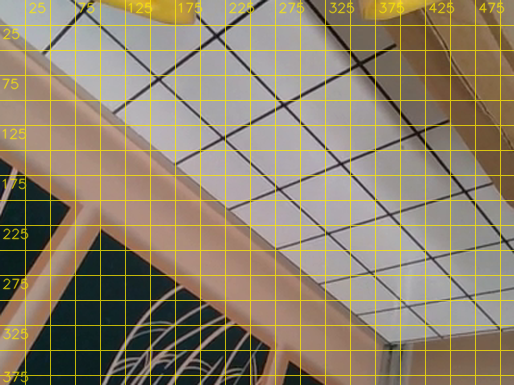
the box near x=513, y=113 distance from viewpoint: 28.6 cm
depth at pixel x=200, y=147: 64.4 cm
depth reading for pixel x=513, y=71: 26.8 cm
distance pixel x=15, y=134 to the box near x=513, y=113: 51.8 cm
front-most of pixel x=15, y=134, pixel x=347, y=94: Pixel x=347, y=94
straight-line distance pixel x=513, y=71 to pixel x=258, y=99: 31.9 cm
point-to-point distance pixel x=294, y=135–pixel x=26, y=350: 35.7 cm
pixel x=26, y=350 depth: 54.6 cm
